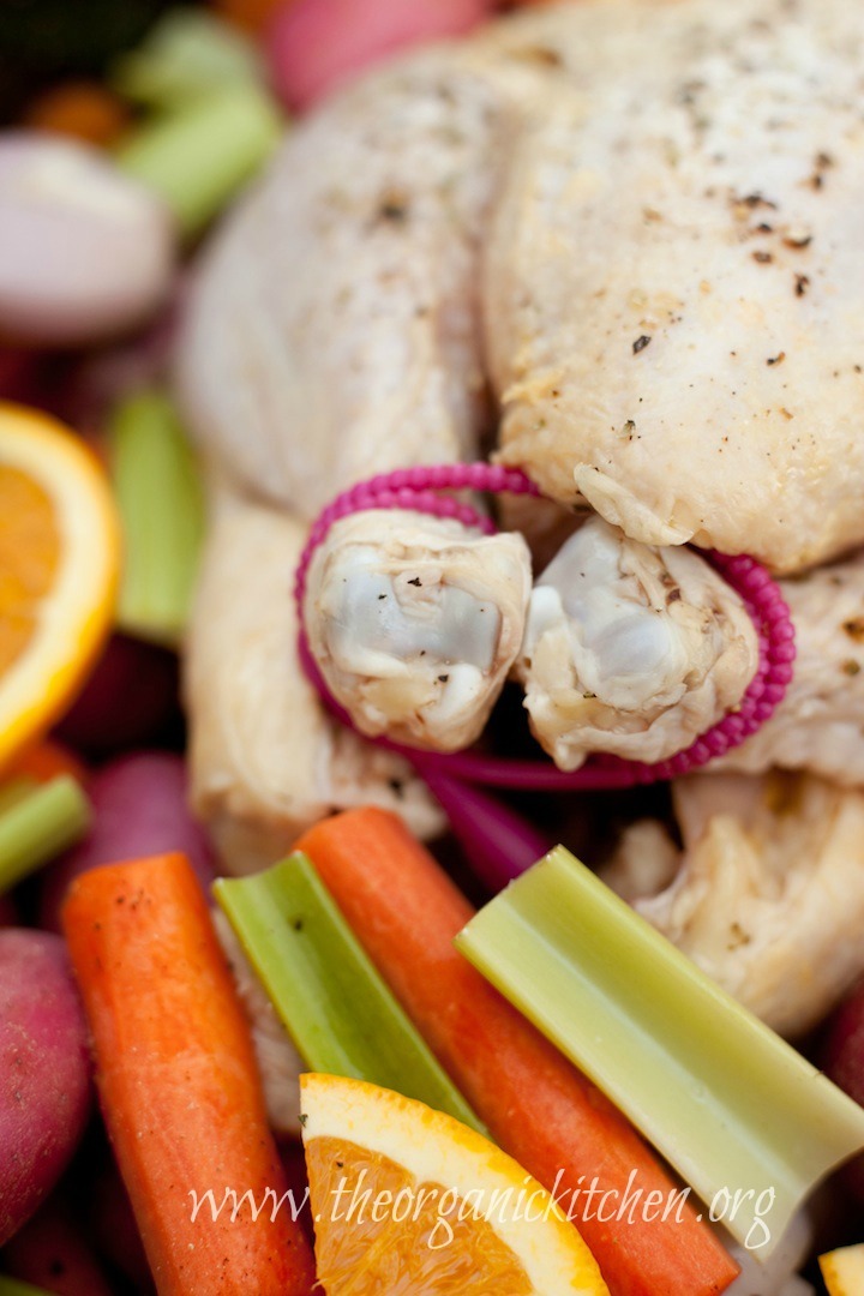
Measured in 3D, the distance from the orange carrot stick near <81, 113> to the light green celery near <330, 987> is nine inches.
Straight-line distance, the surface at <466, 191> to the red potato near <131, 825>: five inches.
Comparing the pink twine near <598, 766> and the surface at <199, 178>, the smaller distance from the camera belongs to the pink twine near <598, 766>.
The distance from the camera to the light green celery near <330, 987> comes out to nine inches.
